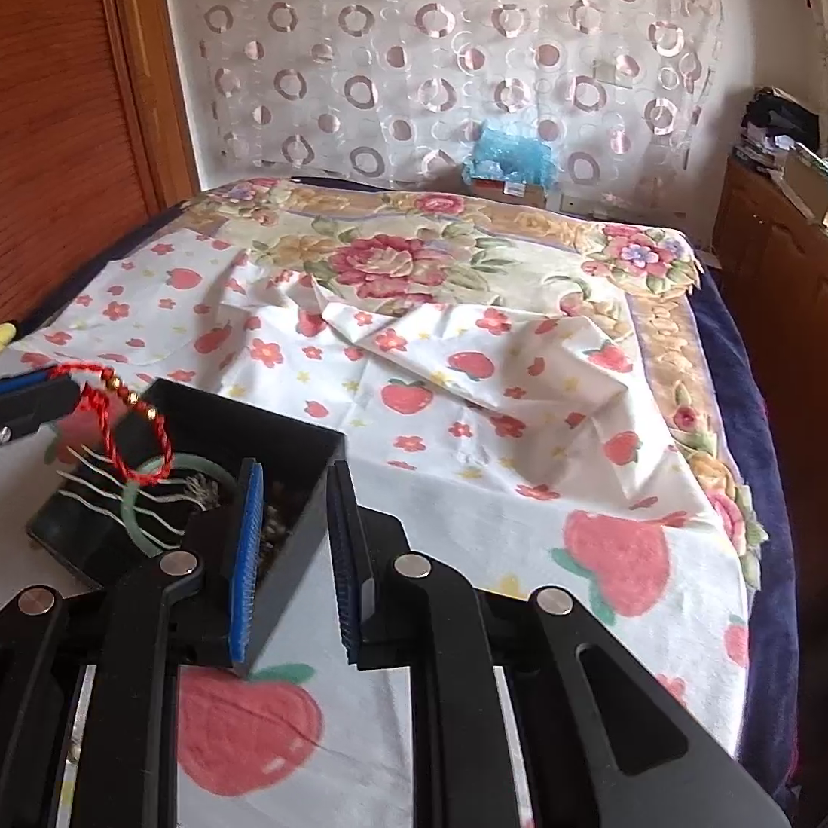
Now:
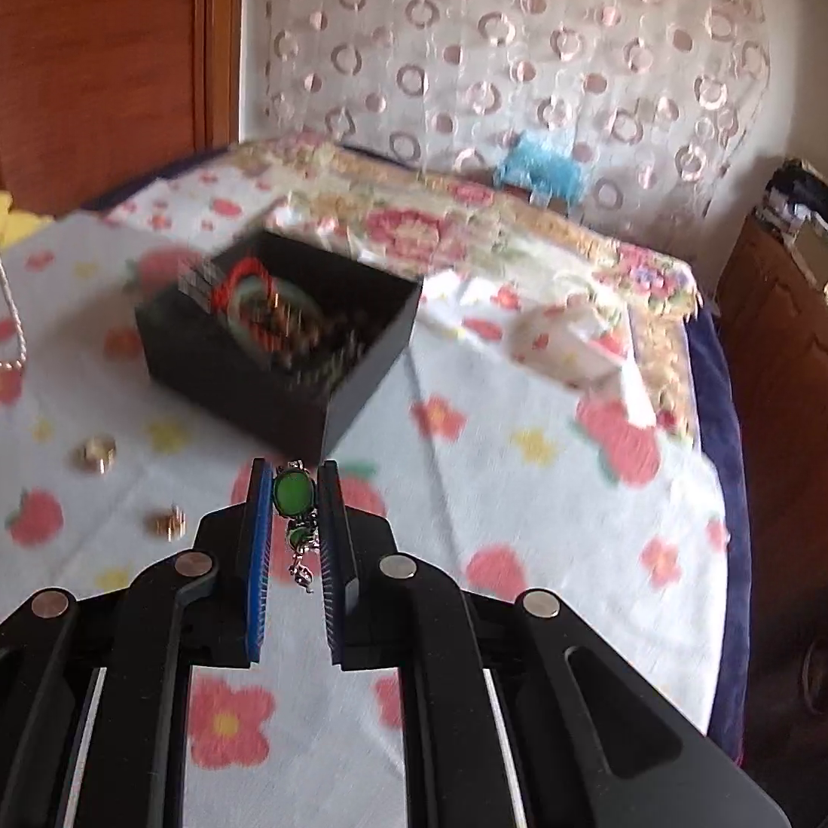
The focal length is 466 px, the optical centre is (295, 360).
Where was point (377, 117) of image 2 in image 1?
[333, 137]
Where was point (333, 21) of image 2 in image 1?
[269, 47]
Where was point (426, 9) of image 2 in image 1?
[359, 15]
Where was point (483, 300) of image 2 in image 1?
[468, 328]
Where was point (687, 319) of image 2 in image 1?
[690, 291]
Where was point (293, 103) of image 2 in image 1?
[246, 139]
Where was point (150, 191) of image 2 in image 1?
[102, 279]
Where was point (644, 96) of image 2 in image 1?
[600, 57]
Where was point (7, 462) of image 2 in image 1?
out of view
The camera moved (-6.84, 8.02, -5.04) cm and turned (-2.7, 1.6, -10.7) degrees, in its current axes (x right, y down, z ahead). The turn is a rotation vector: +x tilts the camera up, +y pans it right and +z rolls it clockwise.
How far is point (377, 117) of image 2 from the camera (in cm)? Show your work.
Same point in image 1: (333, 137)
Lens distortion: too large to triangulate
Depth by eye ≈ 189.2 cm
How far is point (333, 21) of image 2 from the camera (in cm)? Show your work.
Same point in image 1: (269, 47)
Lens distortion: too large to triangulate
Depth by eye ≈ 168.1 cm
